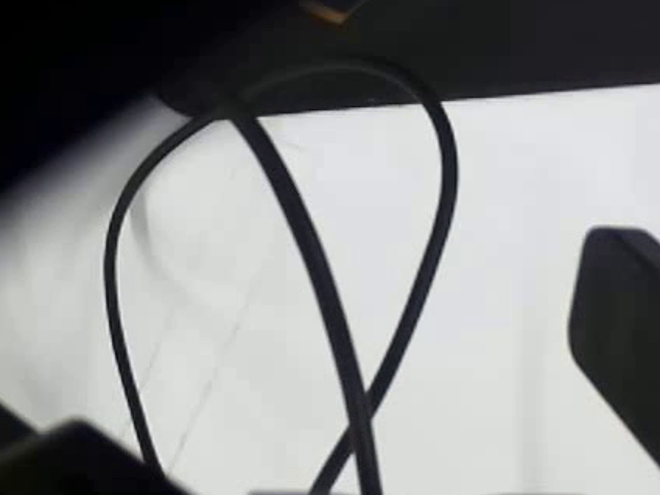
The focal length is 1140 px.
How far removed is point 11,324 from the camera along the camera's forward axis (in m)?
0.325

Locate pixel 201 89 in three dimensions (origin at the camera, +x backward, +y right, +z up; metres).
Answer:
(-0.292, -0.033, 0.041)

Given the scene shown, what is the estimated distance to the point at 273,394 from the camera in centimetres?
33.0

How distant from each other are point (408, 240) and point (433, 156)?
2.4 centimetres

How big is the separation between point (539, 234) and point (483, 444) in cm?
6.4

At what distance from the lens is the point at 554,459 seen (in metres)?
0.334

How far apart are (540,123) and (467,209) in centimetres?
2.8

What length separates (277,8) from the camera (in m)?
0.282

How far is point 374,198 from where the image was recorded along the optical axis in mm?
304

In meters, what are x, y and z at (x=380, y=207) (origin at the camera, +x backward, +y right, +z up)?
(-0.305, 0.012, 0.011)

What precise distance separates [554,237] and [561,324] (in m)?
0.025

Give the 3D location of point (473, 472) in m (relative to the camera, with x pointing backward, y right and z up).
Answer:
(-0.337, 0.038, -0.062)

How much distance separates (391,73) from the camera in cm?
28.7

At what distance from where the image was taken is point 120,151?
30.1 cm

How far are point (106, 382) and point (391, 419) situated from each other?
8.1 centimetres

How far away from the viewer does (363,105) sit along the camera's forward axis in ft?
0.963

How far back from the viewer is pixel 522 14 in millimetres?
281

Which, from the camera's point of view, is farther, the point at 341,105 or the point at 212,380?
the point at 212,380

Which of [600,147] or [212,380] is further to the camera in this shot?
[212,380]

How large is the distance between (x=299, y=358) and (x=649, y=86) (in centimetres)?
11.4

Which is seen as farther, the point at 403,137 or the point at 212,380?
the point at 212,380
